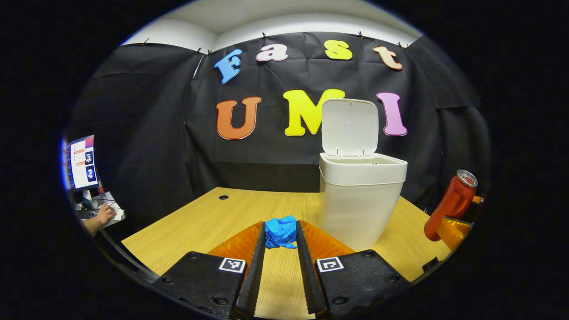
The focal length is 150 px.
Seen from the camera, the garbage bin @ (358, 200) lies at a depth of 23.7 centimeters.
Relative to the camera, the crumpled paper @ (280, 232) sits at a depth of 12.6 centimeters.
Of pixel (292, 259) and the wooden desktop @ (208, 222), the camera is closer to pixel (292, 259).
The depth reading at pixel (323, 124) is 40.2 centimeters.
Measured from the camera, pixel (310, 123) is 71.1 centimeters away.
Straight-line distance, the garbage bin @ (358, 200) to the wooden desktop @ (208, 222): 48.8 centimeters.
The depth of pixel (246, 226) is 42.7 centimeters.
